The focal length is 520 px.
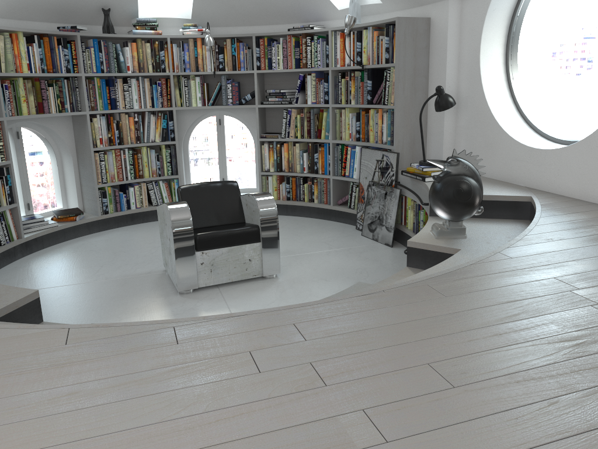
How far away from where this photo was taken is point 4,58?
15.0 ft

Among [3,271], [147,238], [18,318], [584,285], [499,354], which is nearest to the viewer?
[499,354]

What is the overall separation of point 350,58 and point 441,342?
3850mm

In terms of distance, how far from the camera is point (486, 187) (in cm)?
396

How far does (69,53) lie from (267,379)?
15.7 ft

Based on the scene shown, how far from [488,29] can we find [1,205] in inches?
176

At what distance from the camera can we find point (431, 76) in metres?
4.76

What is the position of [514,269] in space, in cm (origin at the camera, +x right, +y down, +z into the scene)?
(93, 26, 224)

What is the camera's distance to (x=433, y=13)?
465 cm

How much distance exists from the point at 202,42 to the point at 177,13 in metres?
0.41

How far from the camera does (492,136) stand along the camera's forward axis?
4.26m

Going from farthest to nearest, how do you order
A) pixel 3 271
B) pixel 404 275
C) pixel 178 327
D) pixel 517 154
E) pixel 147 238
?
pixel 147 238 > pixel 3 271 > pixel 517 154 > pixel 404 275 > pixel 178 327

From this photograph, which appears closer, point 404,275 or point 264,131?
point 404,275

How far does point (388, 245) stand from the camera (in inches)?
191

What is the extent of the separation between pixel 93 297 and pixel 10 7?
2.92 m

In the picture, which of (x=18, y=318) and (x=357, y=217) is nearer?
(x=18, y=318)

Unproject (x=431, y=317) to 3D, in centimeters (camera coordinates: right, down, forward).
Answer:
(46, 38, 181)

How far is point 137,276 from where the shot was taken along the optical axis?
14.0 feet

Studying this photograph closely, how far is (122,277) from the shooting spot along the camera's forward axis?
4.23 m

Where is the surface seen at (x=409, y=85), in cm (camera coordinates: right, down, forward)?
(102, -113, 475)

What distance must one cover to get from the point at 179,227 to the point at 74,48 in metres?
2.66

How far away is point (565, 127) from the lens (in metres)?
21.2

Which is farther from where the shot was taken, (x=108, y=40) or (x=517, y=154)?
(x=108, y=40)
